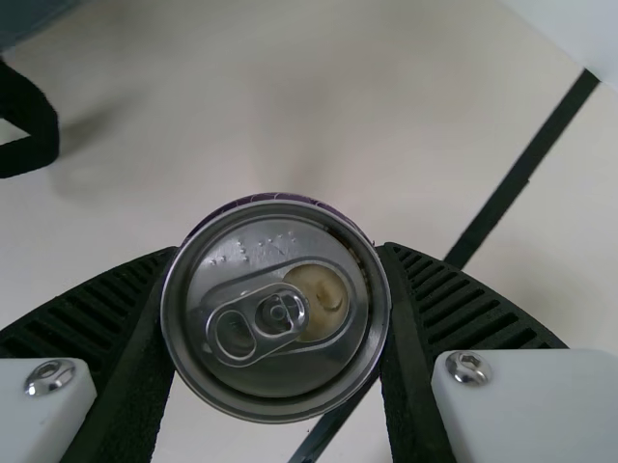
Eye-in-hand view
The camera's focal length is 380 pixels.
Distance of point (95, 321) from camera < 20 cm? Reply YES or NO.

YES

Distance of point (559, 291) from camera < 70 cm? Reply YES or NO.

YES

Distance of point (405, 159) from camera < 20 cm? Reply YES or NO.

NO

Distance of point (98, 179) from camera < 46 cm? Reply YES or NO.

YES

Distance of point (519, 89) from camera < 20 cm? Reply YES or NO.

NO

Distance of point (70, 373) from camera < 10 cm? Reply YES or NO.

YES

